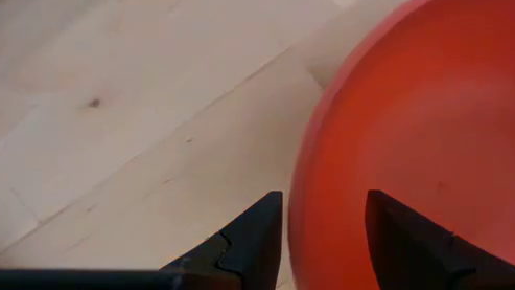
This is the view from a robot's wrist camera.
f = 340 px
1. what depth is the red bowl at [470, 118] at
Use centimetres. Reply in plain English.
Around 13.9 cm.
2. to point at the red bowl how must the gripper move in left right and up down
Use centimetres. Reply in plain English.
Approximately 6.2 cm to the right and 1.9 cm up.
